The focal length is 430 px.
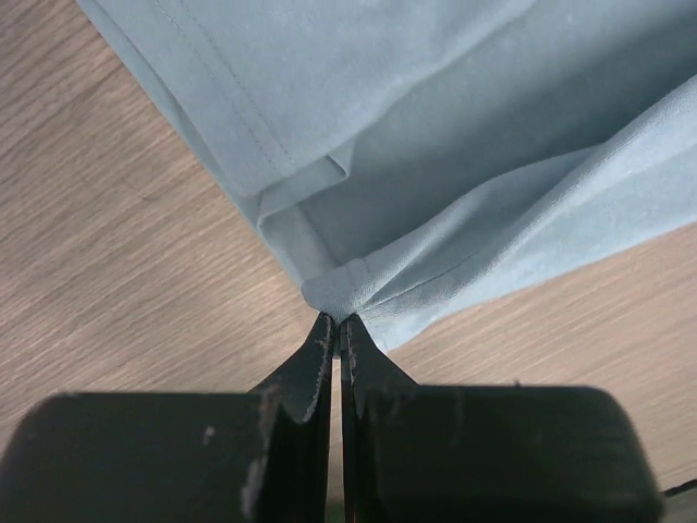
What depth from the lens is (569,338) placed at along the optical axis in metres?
0.263

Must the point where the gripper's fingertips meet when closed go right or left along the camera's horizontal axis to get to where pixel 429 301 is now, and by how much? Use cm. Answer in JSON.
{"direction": "right", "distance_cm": 4.1}

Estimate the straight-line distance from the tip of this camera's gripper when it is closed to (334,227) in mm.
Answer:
57

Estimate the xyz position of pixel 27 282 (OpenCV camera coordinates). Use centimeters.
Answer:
(-14.4, 0.8, 18.9)

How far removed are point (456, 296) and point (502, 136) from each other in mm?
75

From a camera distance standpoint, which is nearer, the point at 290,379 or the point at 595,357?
the point at 290,379

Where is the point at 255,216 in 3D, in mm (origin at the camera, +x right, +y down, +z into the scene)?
(-41, -20, 184)

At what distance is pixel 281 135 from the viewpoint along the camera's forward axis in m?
0.158

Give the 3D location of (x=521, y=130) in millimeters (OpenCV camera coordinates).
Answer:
(74, -58, 184)

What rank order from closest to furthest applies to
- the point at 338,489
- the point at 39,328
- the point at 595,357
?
the point at 338,489
the point at 39,328
the point at 595,357

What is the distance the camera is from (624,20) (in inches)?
6.51

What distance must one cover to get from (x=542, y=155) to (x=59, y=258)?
0.718 ft

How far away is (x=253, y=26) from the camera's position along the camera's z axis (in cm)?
14.7

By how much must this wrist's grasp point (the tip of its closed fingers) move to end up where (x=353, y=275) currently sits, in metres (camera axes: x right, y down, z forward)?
(0.005, -0.014, 0.031)

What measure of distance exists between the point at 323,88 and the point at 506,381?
21.6 cm

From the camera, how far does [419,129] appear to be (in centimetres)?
17.7

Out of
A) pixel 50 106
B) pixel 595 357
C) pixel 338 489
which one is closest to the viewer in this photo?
pixel 338 489

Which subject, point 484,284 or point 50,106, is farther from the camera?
point 484,284

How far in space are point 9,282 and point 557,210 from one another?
0.241 m

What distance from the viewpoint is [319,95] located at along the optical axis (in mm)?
155

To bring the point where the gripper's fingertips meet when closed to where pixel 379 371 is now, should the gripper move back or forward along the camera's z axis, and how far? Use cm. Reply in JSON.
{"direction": "back", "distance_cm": 5.8}

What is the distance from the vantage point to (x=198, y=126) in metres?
0.156

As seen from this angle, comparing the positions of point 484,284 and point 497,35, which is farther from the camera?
point 484,284

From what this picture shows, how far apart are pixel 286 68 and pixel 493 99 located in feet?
0.279

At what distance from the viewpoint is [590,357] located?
10.89 inches

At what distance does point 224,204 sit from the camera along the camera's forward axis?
0.182 meters

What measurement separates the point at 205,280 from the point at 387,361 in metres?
0.130
